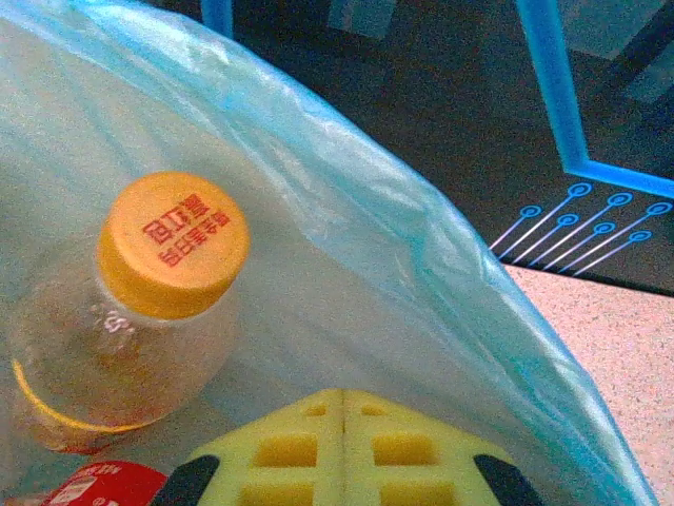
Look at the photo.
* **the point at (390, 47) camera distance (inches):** 9
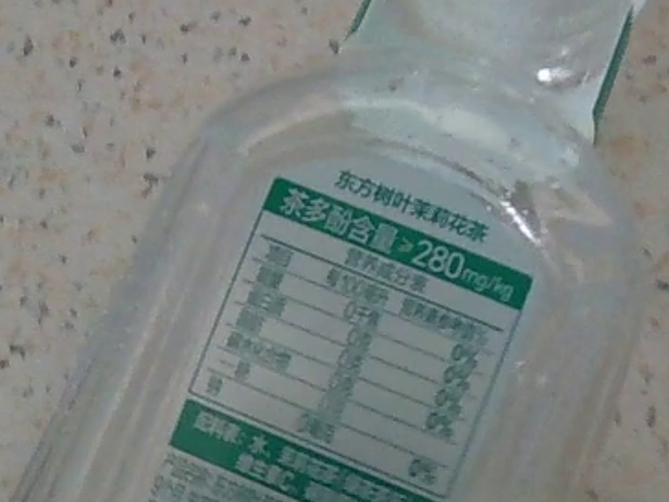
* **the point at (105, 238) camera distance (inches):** 6
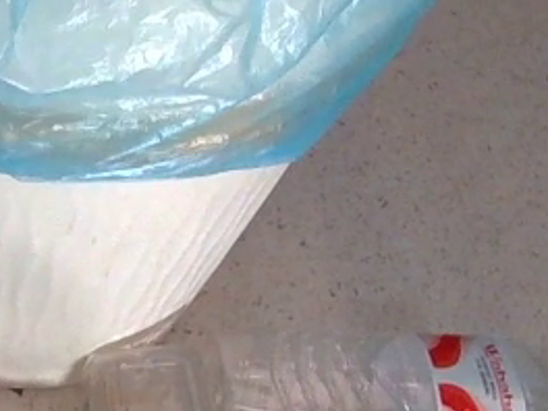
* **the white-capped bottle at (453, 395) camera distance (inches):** 17
